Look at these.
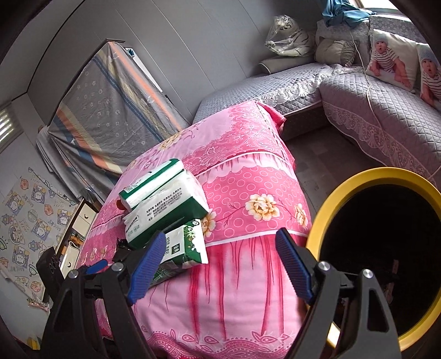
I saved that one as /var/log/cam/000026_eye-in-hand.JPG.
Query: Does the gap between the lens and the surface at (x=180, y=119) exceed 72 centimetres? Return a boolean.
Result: true
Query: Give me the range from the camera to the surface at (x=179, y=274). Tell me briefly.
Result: Maybe 20.9 centimetres.
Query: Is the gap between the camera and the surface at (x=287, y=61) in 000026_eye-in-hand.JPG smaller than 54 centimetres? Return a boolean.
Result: false
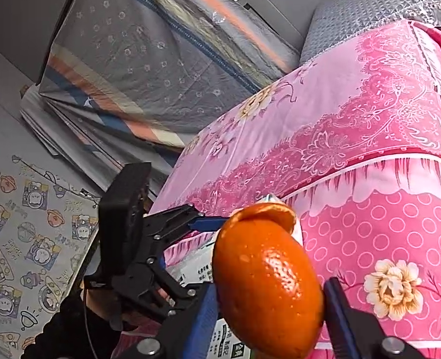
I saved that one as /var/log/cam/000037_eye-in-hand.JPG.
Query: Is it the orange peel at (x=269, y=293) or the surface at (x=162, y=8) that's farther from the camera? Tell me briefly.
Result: It's the surface at (x=162, y=8).
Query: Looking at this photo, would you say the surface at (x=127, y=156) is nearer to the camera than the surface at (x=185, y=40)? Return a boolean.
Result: false
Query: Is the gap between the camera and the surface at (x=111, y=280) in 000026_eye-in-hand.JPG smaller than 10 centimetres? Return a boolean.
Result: true
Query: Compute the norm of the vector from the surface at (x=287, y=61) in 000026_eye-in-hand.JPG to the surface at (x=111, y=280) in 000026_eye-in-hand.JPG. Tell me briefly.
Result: Roughly 190.2 centimetres in a straight line.
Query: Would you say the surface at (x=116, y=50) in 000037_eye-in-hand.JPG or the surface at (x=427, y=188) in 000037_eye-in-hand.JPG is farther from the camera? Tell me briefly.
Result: The surface at (x=116, y=50) in 000037_eye-in-hand.JPG is more distant.
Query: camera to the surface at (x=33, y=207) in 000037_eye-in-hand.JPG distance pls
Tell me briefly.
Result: About 237.7 centimetres.
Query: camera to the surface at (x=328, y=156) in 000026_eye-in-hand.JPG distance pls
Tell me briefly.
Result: 92.5 centimetres from the camera.
